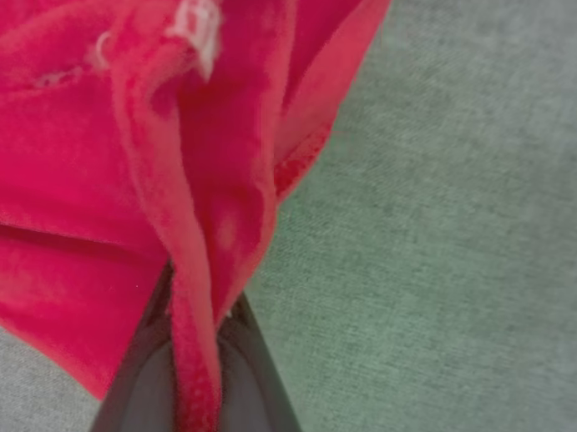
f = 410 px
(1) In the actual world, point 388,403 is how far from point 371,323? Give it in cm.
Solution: 2.7 centimetres
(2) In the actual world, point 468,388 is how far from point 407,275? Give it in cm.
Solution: 4.0 centimetres
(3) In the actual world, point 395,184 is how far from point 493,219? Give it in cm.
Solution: 2.7 centimetres
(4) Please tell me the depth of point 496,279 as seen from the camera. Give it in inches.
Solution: 4.9 inches
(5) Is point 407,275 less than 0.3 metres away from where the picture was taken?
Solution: Yes
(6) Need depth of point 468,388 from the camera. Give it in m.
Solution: 0.131 metres
